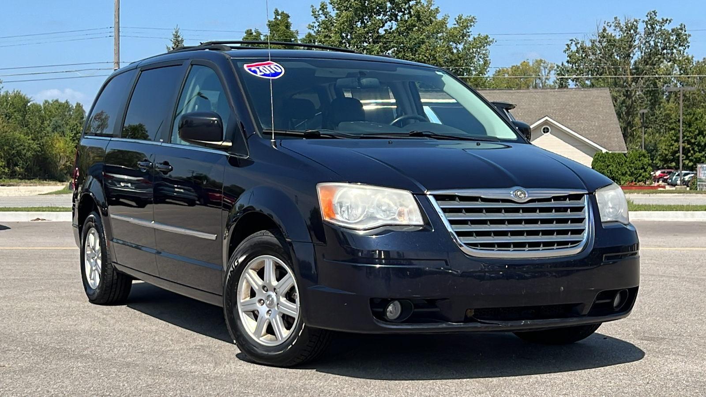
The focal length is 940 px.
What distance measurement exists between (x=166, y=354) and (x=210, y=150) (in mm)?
1263

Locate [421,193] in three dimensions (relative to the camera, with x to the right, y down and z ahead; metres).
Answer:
(0.34, -0.02, 4.68)

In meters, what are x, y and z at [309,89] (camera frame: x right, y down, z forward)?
(-0.28, -0.70, 5.99)

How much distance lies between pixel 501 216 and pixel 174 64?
3.06m

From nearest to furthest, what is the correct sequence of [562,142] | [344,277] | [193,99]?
[344,277]
[193,99]
[562,142]

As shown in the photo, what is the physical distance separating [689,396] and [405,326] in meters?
1.40

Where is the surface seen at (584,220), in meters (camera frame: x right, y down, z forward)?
(1.23, 0.12, 5.02)

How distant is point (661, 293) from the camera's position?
27.5 ft

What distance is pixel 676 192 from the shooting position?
40.2 metres

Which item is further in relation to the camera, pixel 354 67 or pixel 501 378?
pixel 354 67

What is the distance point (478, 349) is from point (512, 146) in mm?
1278

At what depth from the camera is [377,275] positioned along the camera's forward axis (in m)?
4.55

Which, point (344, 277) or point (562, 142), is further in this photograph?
point (562, 142)

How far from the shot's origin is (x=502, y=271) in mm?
4672

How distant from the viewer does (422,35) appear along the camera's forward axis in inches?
2717

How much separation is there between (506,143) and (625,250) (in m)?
1.20

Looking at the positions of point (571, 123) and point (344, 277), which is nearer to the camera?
point (344, 277)

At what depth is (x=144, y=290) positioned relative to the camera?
336 inches

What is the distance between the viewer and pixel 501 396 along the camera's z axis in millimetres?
4508

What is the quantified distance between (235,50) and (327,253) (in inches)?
88.4

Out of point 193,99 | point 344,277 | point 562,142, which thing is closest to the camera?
point 344,277

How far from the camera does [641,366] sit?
5.26 metres

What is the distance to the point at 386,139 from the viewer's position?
5.64m
